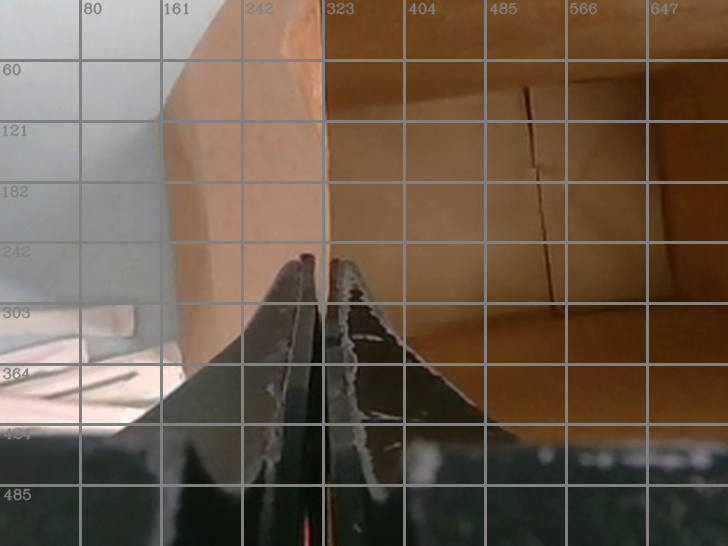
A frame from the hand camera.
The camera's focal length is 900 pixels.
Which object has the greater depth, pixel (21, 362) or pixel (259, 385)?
Pixel (21, 362)
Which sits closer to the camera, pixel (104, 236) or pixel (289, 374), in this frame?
Pixel (289, 374)
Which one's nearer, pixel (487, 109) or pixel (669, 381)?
Pixel (669, 381)
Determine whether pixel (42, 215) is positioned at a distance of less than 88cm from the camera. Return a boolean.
True
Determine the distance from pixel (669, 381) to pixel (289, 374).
24.7cm
